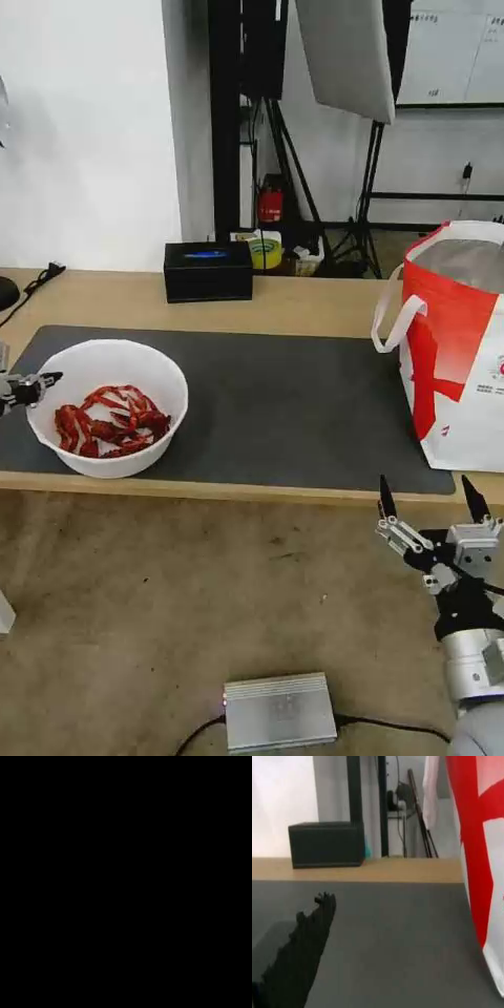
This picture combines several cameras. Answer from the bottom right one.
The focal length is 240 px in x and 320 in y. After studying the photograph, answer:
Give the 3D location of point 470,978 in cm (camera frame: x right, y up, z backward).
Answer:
(11.6, -9.2, -28.9)

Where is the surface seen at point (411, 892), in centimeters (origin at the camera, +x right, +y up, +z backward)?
(7.8, -1.9, -55.7)

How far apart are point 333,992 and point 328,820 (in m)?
0.74

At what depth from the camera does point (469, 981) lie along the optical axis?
0.28m

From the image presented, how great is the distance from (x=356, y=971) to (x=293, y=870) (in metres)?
0.51

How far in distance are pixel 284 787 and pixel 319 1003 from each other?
29.91 inches

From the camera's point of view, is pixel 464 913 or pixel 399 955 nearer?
pixel 399 955

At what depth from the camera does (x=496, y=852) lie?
0.21m

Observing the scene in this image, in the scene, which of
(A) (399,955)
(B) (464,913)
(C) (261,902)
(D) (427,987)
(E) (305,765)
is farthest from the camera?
(E) (305,765)

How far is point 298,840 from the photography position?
75.9 centimetres

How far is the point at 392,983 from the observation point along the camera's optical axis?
0.978 feet

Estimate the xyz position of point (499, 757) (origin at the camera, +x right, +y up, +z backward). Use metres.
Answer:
(0.104, 0.080, -0.200)

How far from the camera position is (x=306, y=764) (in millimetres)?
877

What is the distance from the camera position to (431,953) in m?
0.34

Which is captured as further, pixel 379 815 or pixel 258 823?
pixel 379 815

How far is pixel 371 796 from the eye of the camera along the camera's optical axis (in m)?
1.43

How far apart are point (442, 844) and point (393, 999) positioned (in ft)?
9.32

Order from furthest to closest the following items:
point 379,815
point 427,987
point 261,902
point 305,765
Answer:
point 379,815, point 305,765, point 261,902, point 427,987

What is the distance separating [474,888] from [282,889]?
485mm

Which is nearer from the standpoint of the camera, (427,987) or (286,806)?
(427,987)

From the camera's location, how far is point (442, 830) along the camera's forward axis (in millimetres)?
2928

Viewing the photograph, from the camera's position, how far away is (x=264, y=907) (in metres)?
0.52

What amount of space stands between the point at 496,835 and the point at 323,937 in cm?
16.7
